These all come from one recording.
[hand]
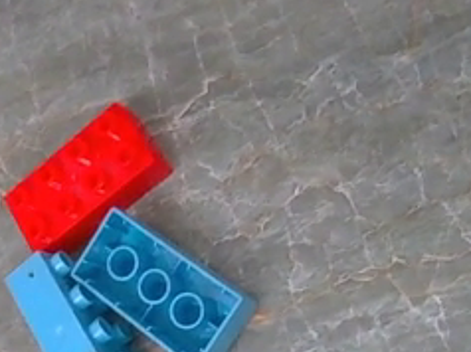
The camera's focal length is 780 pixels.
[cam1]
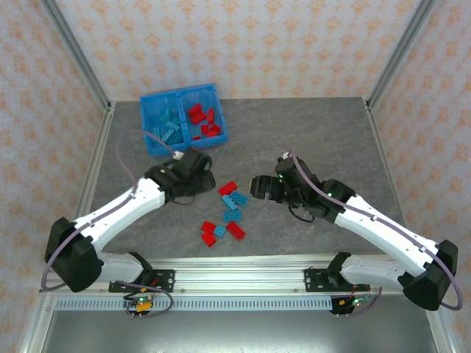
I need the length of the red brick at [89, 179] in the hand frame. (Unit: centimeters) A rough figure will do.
Looks like 6 centimeters.
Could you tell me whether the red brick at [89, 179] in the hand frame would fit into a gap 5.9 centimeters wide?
Yes
